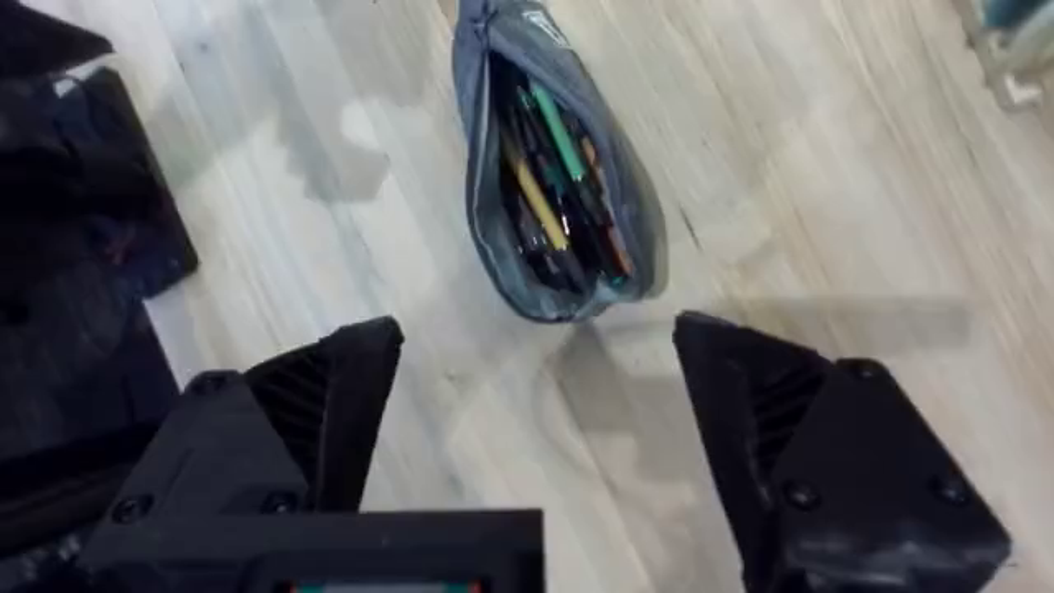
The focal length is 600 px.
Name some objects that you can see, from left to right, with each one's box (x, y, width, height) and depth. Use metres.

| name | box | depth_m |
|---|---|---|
| gray pencil case | [453, 0, 202, 323] | 0.348 |
| yellow pencil | [501, 128, 69, 124] | 0.399 |

